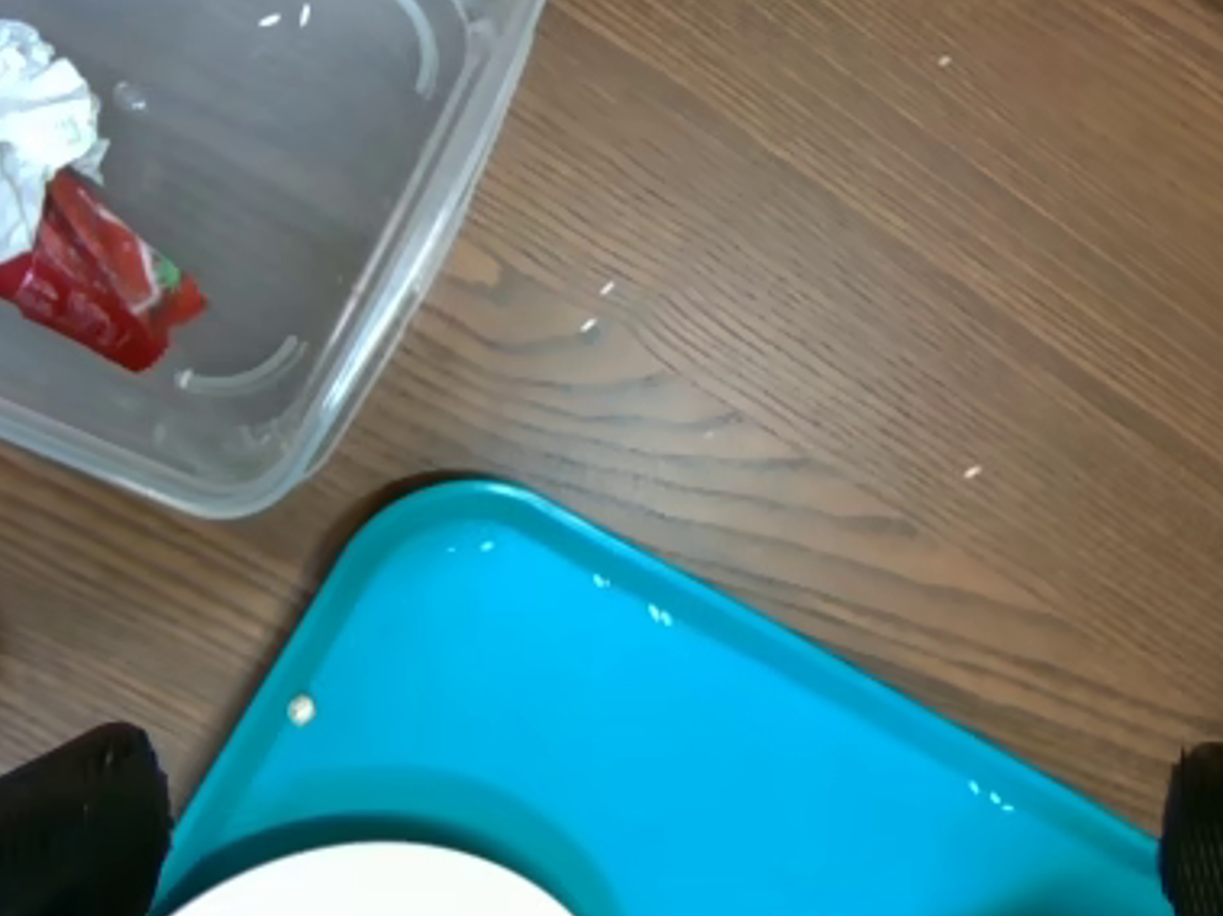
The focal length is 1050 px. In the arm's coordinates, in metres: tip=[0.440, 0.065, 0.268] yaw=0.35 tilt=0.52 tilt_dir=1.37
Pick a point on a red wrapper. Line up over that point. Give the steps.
Red wrapper: at (95, 282)
Spot straight below the gripper: (435, 498)
Gap right in the image ≈ -0.097 m
Gap up in the image ≈ 0.065 m
Image right, in the arm's axes = (cos(yaw), sin(yaw)) = (cos(0.35), sin(0.35)) = (0.939, 0.343)
Image up, in the arm's axes = (-sin(yaw), cos(yaw)) = (-0.343, 0.939)
Move = gap right × image right + gap up × image up = -0.097 × (0.939, 0.343) + 0.065 × (-0.343, 0.939) = (-0.113, 0.028) m
Goal = tip + move = (0.440, 0.065) + (-0.113, 0.028) = (0.327, 0.093) m
Distance to move = √((-0.113)² + 0.028²) = 0.116 m
Lined up already (within 0.02 m)? 0.116 ≥ 0.02, so no
